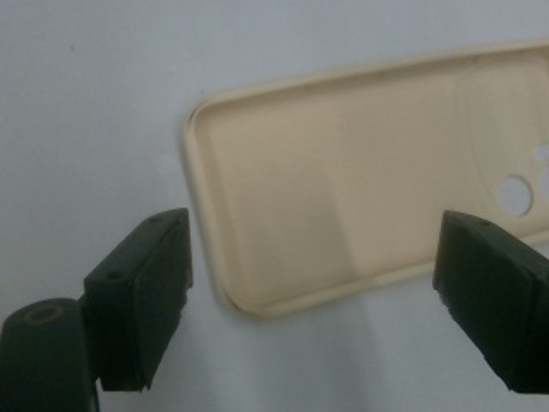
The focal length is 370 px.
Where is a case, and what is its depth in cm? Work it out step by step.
Location: (397, 187)
Opposite edges: (368, 68), (427, 272)
Size in pixels = √((427 − 368)² + (272 − 68)²) = 212 px
Real size ≈ 8.7 cm
Depth = focal length × real size / size in pixels = 370 × 8.7 / 212 = 15.2 cm
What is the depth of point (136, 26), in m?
0.140
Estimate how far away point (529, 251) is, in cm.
7.5
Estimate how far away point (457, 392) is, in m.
0.148
